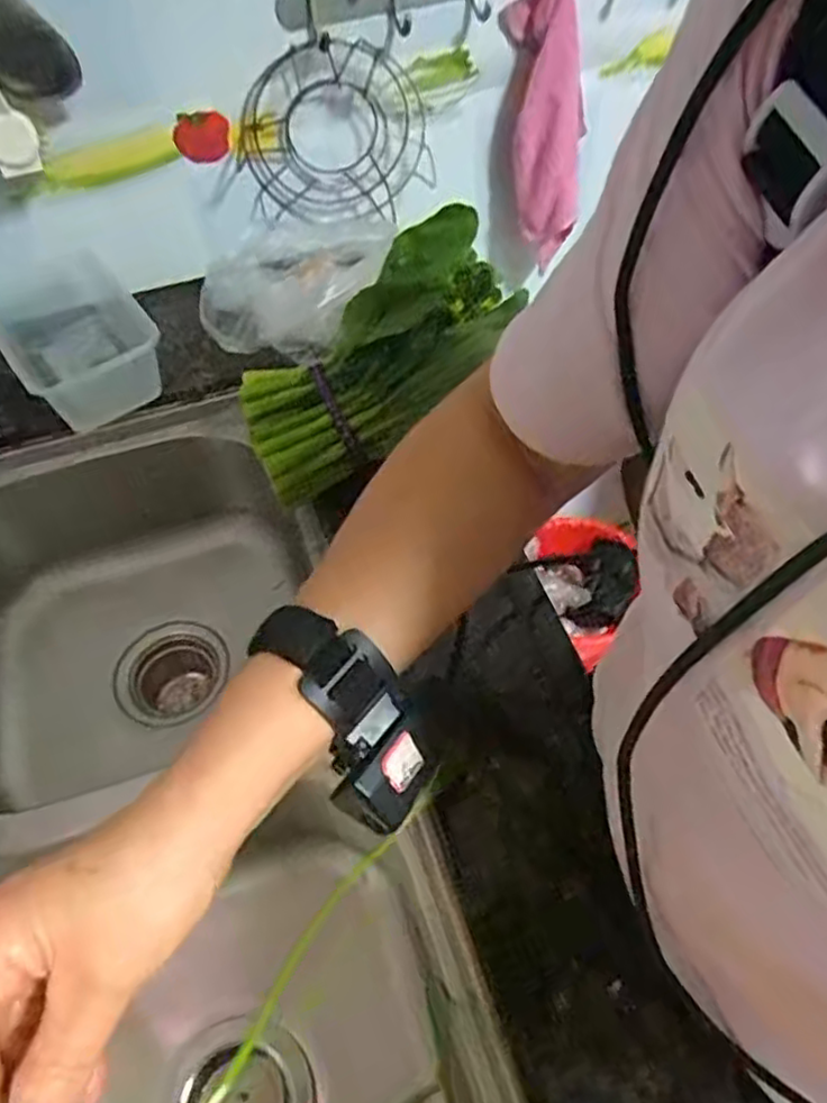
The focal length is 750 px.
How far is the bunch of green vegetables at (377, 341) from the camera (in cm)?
57.5
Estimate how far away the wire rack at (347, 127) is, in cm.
77.0
